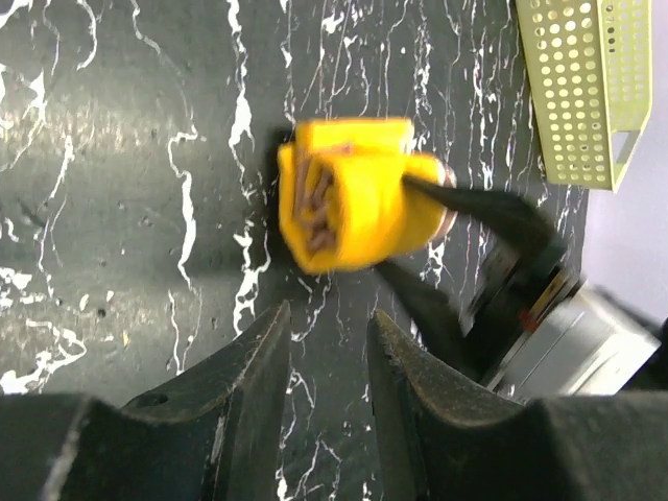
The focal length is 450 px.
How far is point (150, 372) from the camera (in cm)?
23.9
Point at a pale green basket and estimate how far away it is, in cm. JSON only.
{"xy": [585, 36], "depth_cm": 45.9}
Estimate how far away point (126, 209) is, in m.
0.219
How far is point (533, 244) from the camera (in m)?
0.228
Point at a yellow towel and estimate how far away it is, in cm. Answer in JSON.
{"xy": [384, 219], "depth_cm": 27.2}
